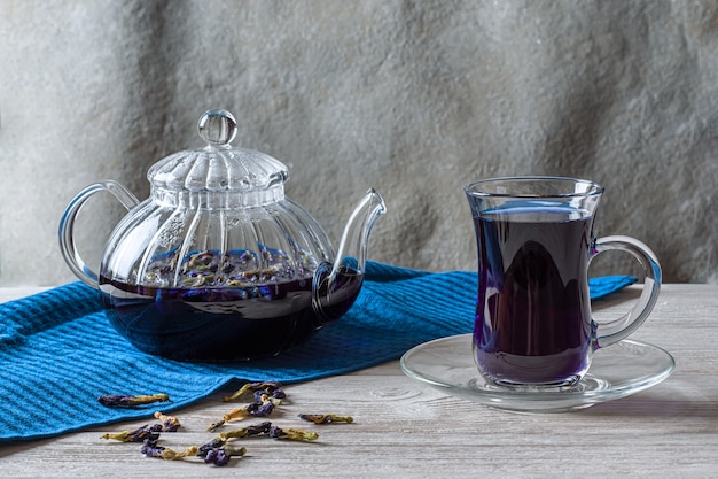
the glass teapot breadth: 6.8 inches.
the glass cup width, estimated: 3.6 inches.
larger object (the glass saucer vs the teapot spout): The glass saucer.
the clear glass rim actual length: 2.9 inches.
length (the teapot lid): 3.1 inches.
